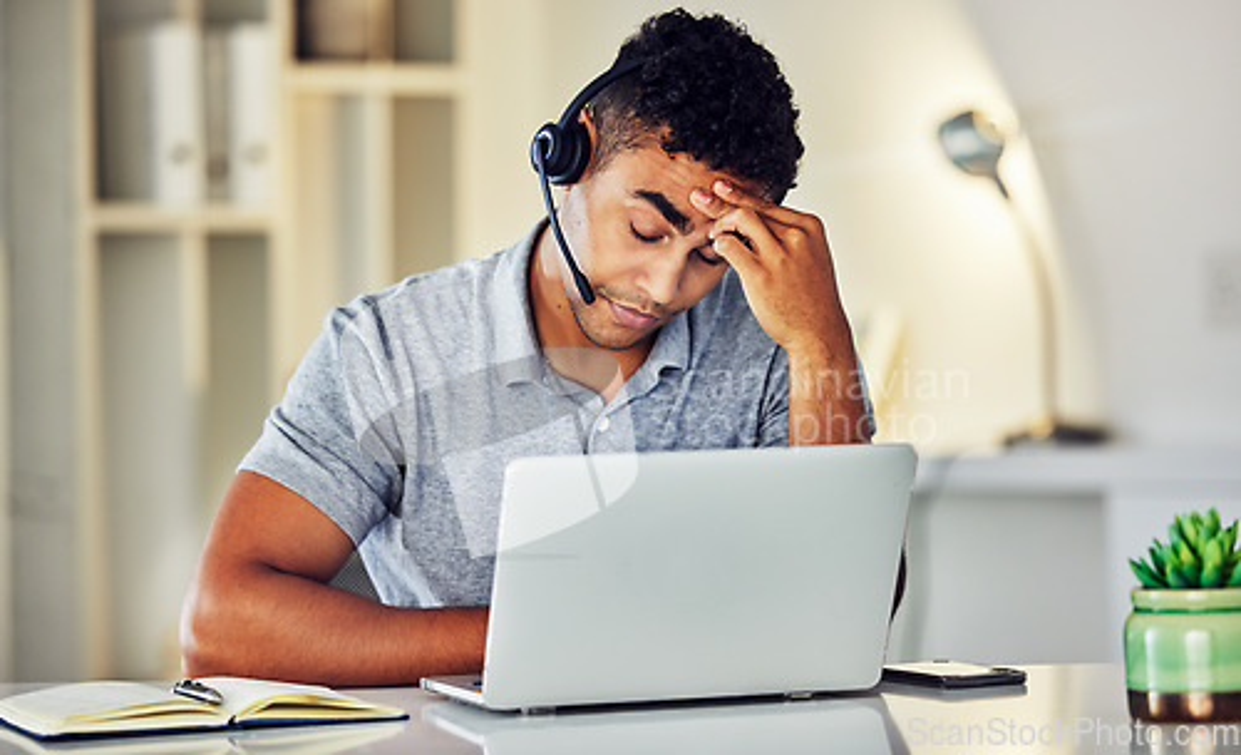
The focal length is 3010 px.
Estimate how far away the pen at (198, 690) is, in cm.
220.8
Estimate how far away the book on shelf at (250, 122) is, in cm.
445.4
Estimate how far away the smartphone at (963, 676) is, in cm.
236.6
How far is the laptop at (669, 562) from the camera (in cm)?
220.3
